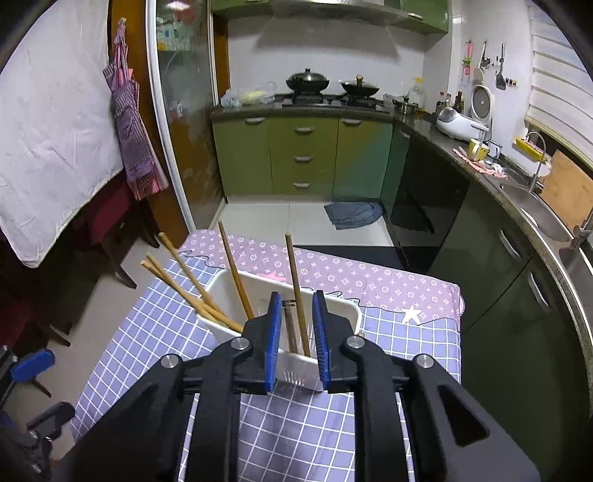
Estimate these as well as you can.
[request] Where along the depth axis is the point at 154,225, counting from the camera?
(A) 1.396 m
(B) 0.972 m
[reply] (A) 1.396 m
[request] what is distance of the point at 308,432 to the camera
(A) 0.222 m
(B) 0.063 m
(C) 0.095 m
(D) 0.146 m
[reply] (A) 0.222 m
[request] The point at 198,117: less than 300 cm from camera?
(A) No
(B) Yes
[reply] (B) Yes
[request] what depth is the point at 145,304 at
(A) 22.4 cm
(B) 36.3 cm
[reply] (B) 36.3 cm
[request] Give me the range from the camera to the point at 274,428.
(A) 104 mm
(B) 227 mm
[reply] (B) 227 mm
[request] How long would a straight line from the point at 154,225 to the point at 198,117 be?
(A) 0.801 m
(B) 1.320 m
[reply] (A) 0.801 m
